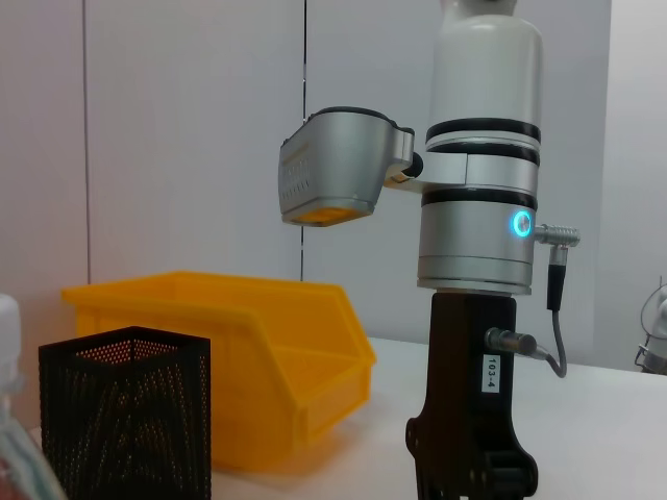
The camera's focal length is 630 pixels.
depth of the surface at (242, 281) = 58.7 cm
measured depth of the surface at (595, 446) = 52.0 cm
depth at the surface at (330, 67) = 89.5 cm
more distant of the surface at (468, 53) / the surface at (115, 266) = the surface at (115, 266)
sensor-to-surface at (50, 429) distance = 36.7 cm
